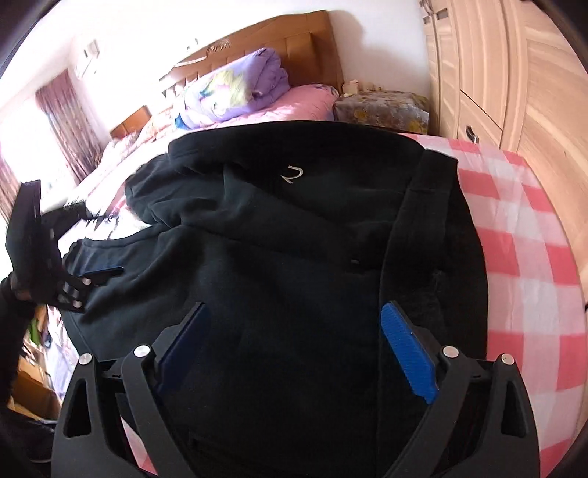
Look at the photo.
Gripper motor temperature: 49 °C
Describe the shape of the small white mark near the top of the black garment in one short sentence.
It is a small curved hook shape.

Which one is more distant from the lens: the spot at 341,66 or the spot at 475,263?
The spot at 341,66

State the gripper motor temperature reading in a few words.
49 °C

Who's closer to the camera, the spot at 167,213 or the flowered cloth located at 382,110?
The spot at 167,213

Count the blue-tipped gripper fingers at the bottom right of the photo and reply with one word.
One

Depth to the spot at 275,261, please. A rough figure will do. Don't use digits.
Two hundred three millimetres

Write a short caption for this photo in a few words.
Robot grippers over a black garment

